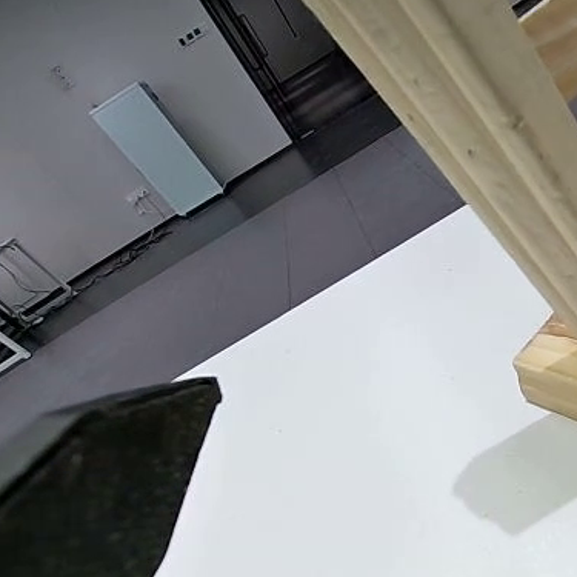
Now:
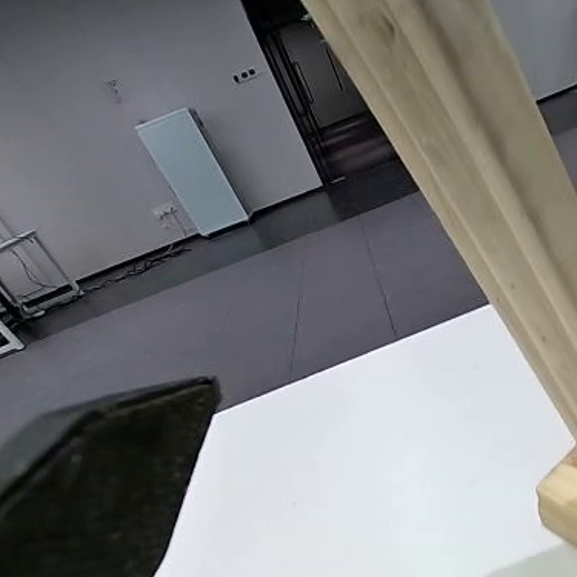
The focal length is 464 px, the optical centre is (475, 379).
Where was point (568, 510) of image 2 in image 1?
[547, 375]
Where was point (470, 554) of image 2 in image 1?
[456, 443]
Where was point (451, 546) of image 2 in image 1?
[437, 439]
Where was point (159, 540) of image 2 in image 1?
on the gripper
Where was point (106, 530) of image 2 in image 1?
on the gripper
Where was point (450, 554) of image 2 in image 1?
[436, 447]
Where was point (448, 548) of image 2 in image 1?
[434, 441]
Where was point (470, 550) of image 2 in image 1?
[456, 439]
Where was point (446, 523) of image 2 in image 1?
[431, 420]
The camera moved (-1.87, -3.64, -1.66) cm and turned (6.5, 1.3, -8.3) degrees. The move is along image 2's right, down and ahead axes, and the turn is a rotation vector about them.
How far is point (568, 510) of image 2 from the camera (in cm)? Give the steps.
In image 1: (547, 375)
Lens distortion: small
Without the rotation = (547, 375) rotated by (-6.5, -1.3, 8.3) degrees = (533, 437)
Disparity in y = 437 - 510 = -73 px
Pixels from centre = 437 - 379 = 58 px
Depth = (focal length · move down - pixels from centre · move ahead) / disparity = (464 · (-3.64) - 58 · (-1.66)) / (-73) = (-1688.96 - (-96.28)) / (-73) = -1592.68 / (-73) = 21.8 cm
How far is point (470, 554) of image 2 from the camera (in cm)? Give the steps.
In image 1: (456, 443)
Lens distortion: small
Without the rotation = (456, 443) rotated by (-6.5, -1.3, 8.3) degrees = (432, 493)
Disparity in y = 493 - 554 = -61 px
Pixels from centre = 493 - 379 = 114 px
Depth = (focal length · move down - pixels from centre · move ahead) / disparity = (464 · (-3.64) - 114 · (-1.66)) / (-61) = (-1688.96 - (-189.24)) / (-61) = -1499.72 / (-61) = 24.6 cm
